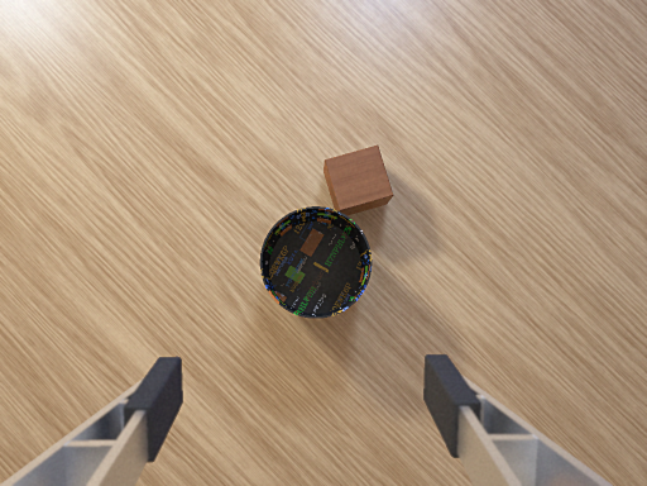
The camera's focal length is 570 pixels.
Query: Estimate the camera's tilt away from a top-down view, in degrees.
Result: 6°
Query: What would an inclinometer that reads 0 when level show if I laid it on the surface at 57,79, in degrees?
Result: 0°
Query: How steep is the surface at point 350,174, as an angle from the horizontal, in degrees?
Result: 0°
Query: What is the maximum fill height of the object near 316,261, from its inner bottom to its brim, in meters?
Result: 0.05 m
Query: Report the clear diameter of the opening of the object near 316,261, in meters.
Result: 0.07 m
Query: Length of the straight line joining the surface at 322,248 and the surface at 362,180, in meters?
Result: 0.06 m
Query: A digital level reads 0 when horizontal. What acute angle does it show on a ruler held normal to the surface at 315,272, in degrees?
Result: 90°
